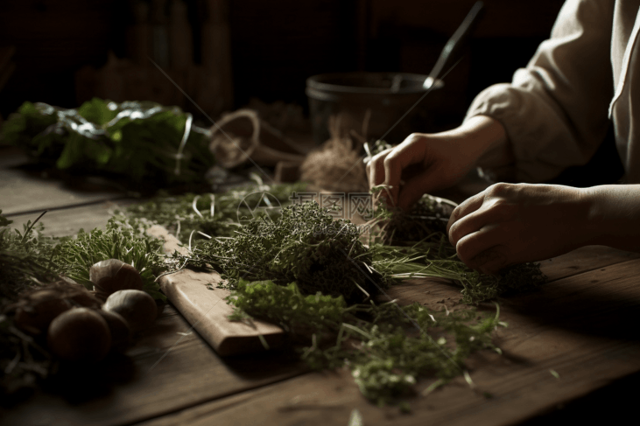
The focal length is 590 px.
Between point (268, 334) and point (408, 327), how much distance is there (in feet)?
0.63

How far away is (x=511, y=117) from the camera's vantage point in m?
1.32

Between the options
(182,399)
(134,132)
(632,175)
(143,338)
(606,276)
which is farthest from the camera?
(134,132)

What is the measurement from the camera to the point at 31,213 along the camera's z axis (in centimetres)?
131

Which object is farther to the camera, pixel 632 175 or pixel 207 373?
pixel 632 175

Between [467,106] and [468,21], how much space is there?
142cm

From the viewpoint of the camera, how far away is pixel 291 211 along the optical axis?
940 mm

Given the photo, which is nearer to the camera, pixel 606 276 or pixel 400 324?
pixel 400 324

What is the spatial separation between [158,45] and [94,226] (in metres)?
1.30

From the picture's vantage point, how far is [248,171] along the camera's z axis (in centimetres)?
183

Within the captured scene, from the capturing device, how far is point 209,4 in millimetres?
2441

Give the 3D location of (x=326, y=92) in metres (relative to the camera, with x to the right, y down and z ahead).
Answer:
(0.02, -0.35, 1.68)

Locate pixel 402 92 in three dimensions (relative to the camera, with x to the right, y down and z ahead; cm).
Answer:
(22, -33, 160)

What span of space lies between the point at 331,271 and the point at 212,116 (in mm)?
1716

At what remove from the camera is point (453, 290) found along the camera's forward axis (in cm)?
91

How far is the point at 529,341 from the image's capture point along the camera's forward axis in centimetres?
75

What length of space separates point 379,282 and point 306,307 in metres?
0.19

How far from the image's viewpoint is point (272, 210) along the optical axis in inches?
51.1

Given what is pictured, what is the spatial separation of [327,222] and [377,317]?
174 mm

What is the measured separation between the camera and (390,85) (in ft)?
6.39

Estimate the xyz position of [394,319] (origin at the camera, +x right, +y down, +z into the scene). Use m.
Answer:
(0.10, 0.14, 0.80)

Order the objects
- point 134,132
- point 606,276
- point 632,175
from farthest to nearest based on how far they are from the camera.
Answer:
point 134,132, point 632,175, point 606,276

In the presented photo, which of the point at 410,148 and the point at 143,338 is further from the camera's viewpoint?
the point at 410,148
